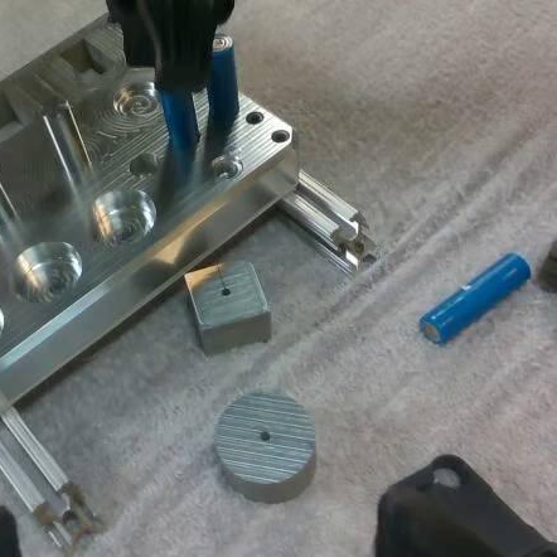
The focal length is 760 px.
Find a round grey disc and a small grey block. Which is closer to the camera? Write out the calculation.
Round grey disc: pixel (265, 445), depth: about 37.7 cm
Small grey block: pixel (227, 308), depth: about 42.1 cm
Compare the depths: 37.7 < 42.1
Answer: round grey disc
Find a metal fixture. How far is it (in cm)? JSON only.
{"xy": [9, 170], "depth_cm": 46.5}
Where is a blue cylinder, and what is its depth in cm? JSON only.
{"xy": [182, 127], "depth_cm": 43.8}
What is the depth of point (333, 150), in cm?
50.6
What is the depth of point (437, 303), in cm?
43.4
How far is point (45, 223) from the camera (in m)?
0.439
